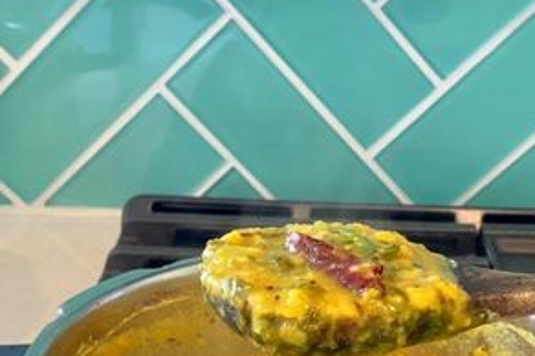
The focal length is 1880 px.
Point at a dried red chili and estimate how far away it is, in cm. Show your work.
Pixel: (336, 263)
Edges: (286, 237), (382, 285)
Apparent size = √((382 − 286)² + (285 − 237)²) = 107 px
Physical size ≈ 3.8 cm
Distance = focal length × physical size ÷ apparent size = 1880 × 3.8 ÷ 107 = 66.8 cm
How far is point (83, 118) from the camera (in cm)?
86.1
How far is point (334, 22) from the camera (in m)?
0.842
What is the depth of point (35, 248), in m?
0.875
